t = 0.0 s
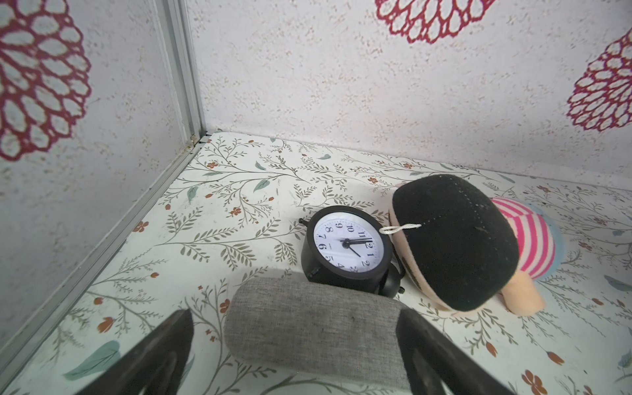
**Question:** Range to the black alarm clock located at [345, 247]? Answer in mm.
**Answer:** 216

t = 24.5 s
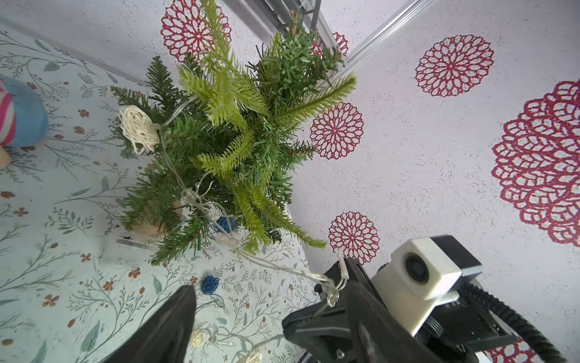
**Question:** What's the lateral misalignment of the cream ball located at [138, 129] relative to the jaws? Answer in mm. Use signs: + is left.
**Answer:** 123

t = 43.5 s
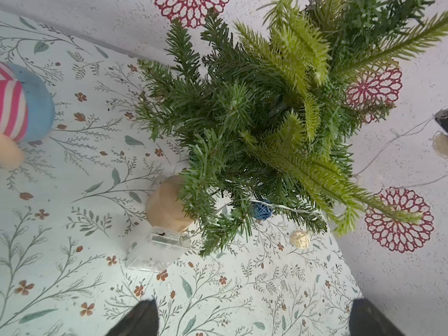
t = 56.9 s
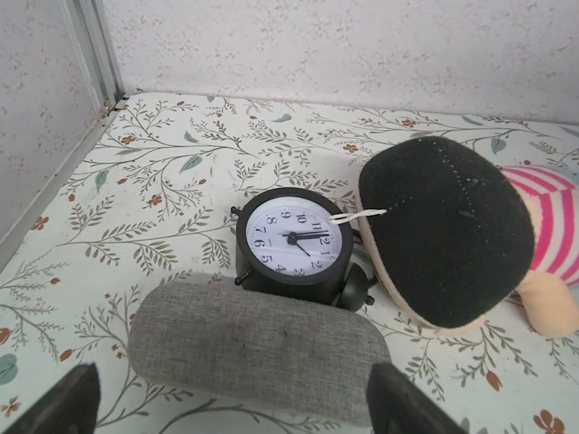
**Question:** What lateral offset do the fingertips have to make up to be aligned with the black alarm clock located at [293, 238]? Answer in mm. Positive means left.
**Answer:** -38

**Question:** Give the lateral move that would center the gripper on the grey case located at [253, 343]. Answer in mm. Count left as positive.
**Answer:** -7

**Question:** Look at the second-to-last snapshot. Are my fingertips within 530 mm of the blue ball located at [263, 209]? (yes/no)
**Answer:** yes

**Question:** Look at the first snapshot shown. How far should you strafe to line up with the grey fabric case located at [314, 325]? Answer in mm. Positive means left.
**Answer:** -11

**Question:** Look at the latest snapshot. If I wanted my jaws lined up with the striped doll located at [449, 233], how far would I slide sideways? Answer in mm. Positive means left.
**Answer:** -119

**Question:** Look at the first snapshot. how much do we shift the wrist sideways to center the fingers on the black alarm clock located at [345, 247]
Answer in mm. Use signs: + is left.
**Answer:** -43

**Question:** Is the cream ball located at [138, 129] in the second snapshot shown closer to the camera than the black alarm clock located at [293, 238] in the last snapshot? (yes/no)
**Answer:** yes

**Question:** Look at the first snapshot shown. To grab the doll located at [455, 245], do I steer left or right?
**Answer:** right

